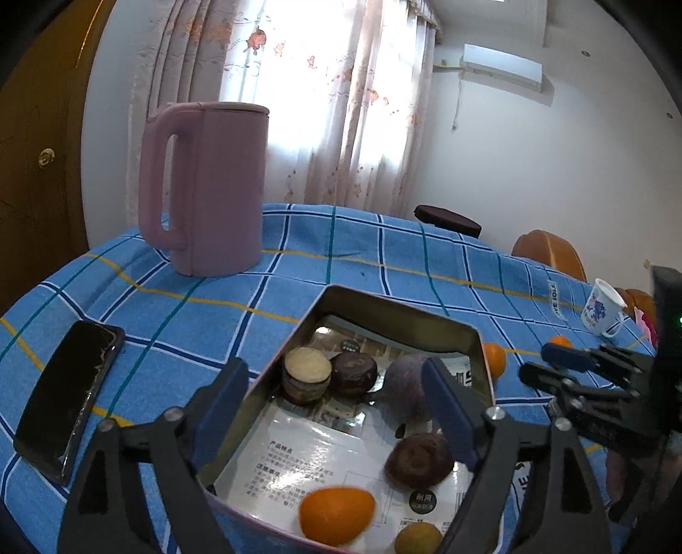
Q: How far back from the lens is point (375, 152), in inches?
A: 66.6 inches
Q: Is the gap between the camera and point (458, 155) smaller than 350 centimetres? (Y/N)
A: Y
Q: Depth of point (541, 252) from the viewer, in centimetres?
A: 120.1 centimetres
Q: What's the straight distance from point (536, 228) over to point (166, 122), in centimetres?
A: 272.9 centimetres
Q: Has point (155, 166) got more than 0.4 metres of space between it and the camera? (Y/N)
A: N
